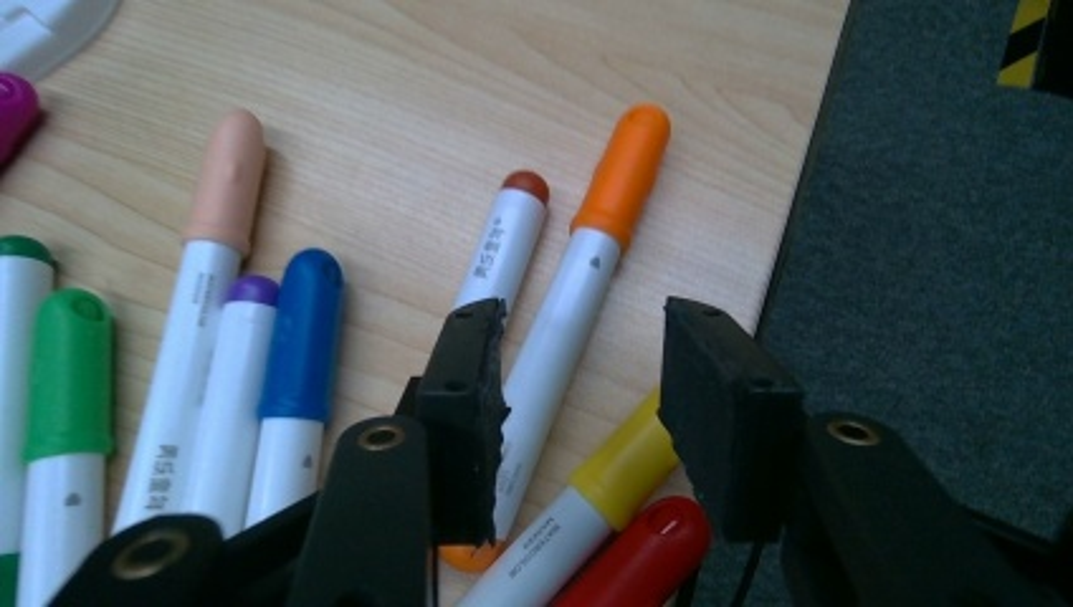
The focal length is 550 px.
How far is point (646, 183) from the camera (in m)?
0.159
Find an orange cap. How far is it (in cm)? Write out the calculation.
Location: (623, 178)
Opposite edges: (600, 162), (652, 184)
Apparent size = √((652 - 600)² + (184 - 162)²) = 56 px
Actual size ≈ 1.6 cm
Distance = focal length · actual size / apparent size = 550 · 1.6 / 56 = 15.7 cm
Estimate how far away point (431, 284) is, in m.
0.161
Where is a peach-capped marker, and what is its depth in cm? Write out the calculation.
Location: (229, 185)
Opposite edges: (167, 318), (216, 330)
Apparent size = √((216 - 167)² + (330 - 318)²) = 50 px
Actual size ≈ 1.4 cm
Distance = focal length · actual size / apparent size = 550 · 1.4 / 50 = 15.4 cm
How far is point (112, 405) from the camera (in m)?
0.152
